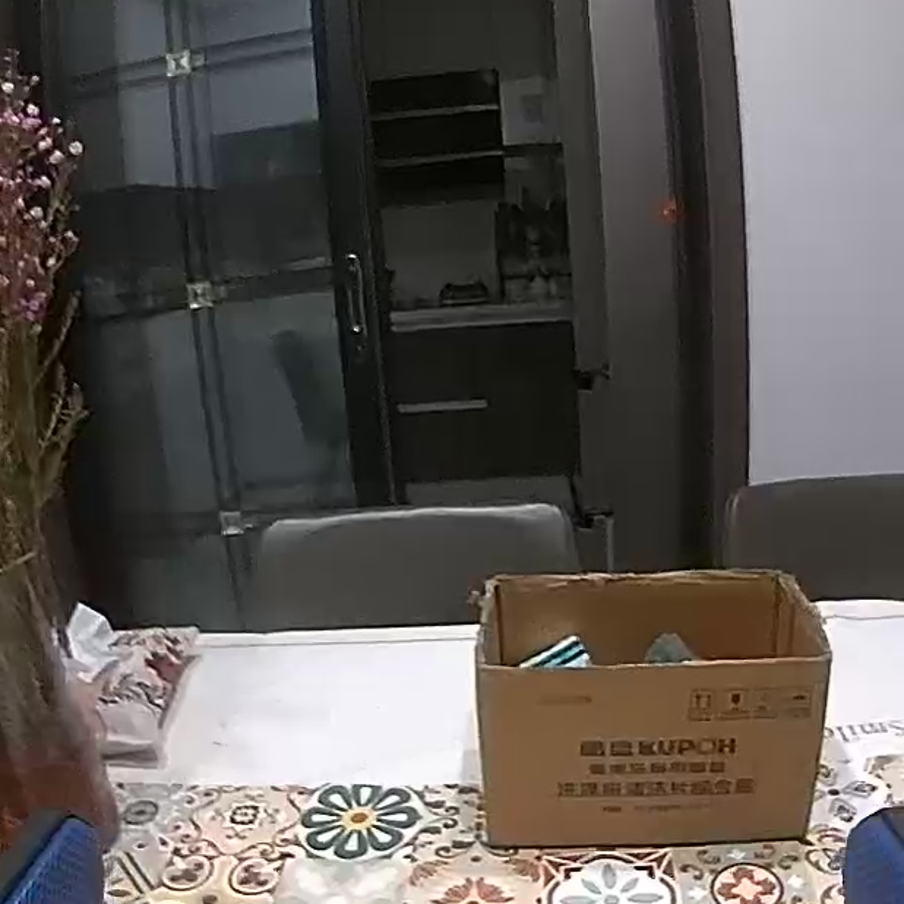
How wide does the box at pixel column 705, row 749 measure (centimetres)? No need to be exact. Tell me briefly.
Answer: Maybe 23 cm.
